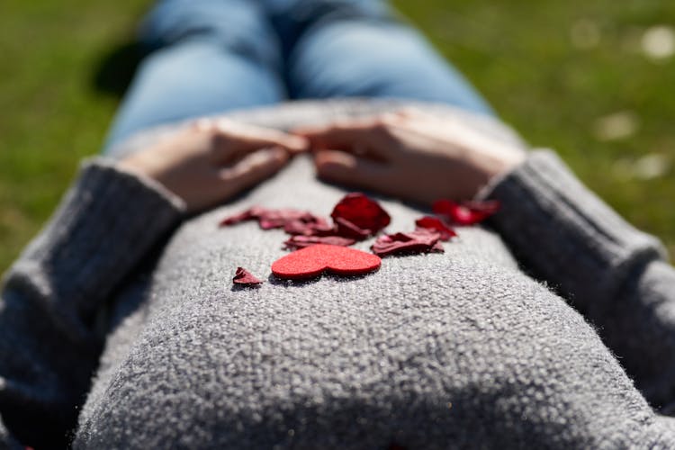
Is distance camera to pixel (615, 382) smaller than 100 centimeters?
Answer: yep
Tell me the distance from the viewpoint to the red heart cutout at pixel (325, 262). [cm]
Answer: 59.0
If you measured from the camera, would pixel (515, 191) or pixel (479, 335) be closer?
Answer: pixel (479, 335)
is pixel (167, 347) further away than 30 centimeters from cam
Answer: yep
